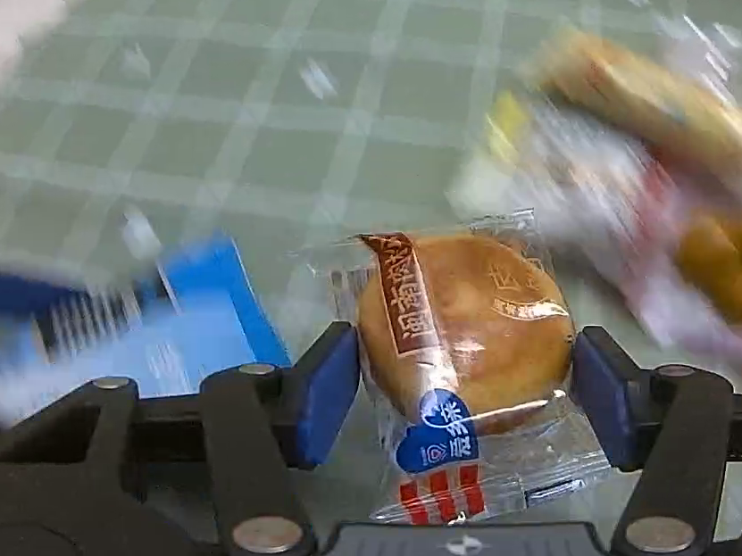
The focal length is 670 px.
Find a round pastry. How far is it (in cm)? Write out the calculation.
Location: (497, 345)
Opposite edges: (358, 312), (571, 350)
Size in the image = √((571 - 358)² + (350 - 312)²) = 216 px
Real size ≈ 4.3 cm
Distance from the camera = focal length · real size / size in the image = 670 · 4.3 / 216 = 13.3 cm
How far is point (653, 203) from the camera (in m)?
0.248
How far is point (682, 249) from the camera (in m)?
0.238
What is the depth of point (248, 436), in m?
0.074
